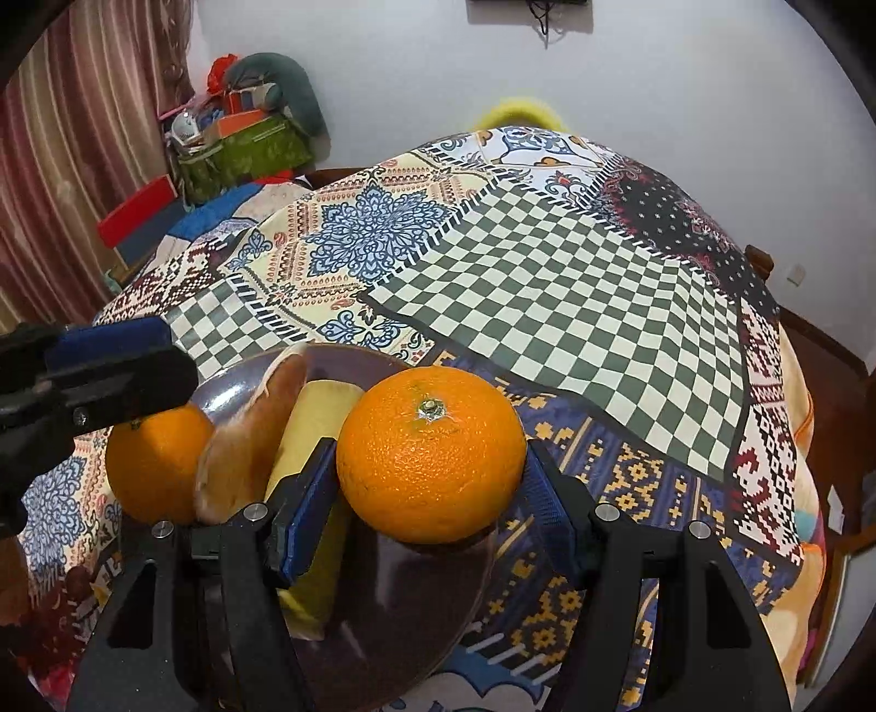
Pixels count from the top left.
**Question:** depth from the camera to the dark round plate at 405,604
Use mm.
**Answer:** 100 mm.

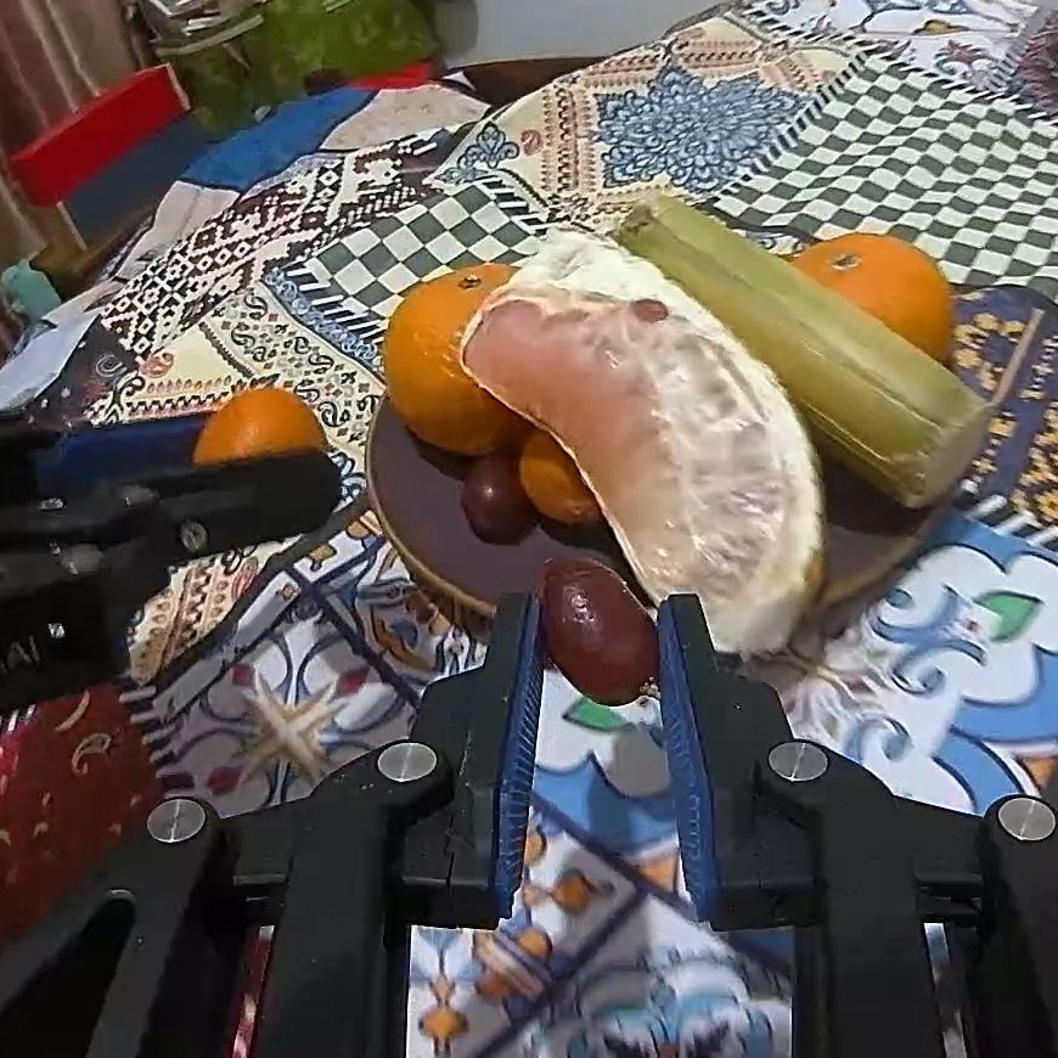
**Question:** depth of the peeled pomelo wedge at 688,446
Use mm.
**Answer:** 165 mm.

